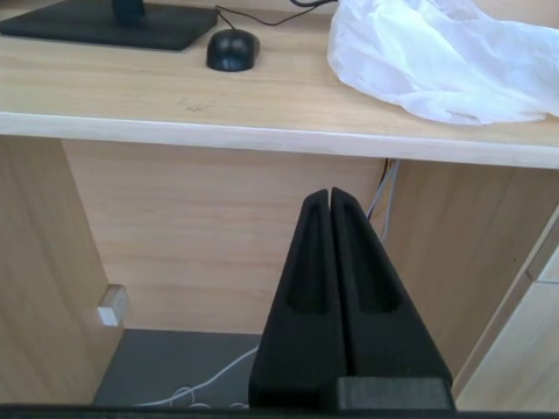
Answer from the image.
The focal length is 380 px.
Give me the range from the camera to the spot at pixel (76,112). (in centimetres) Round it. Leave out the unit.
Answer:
30
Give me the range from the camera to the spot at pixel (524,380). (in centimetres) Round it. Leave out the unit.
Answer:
46
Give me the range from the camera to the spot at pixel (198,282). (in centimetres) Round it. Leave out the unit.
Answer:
107
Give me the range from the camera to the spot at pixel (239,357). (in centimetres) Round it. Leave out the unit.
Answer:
113
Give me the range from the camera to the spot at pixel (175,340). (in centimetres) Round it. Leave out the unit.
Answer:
117
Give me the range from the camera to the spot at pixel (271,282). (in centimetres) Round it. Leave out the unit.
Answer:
106
